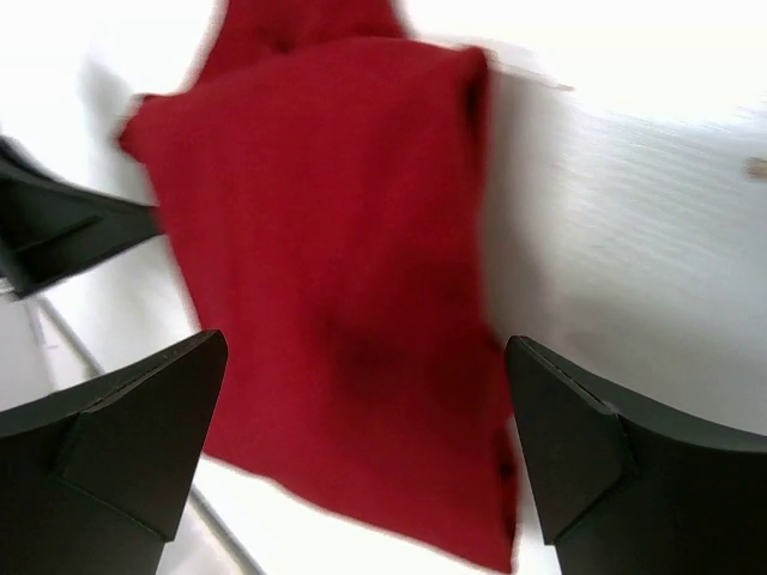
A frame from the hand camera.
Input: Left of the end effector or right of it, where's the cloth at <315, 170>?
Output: The answer is left.
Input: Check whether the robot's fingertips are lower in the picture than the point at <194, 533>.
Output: No.
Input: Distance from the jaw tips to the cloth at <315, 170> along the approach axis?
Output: The cloth at <315, 170> is 63 millimeters ahead.
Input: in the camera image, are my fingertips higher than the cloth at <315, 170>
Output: No.
